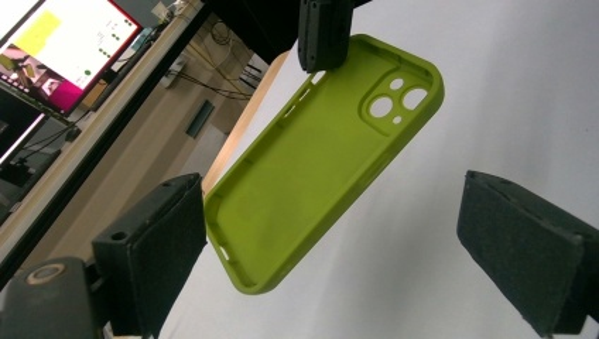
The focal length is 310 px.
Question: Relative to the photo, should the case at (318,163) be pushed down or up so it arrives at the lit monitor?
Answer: Up

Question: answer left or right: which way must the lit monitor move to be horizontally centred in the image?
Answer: Right

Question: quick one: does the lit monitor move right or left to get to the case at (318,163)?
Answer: Right

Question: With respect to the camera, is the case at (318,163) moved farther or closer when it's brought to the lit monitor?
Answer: Farther

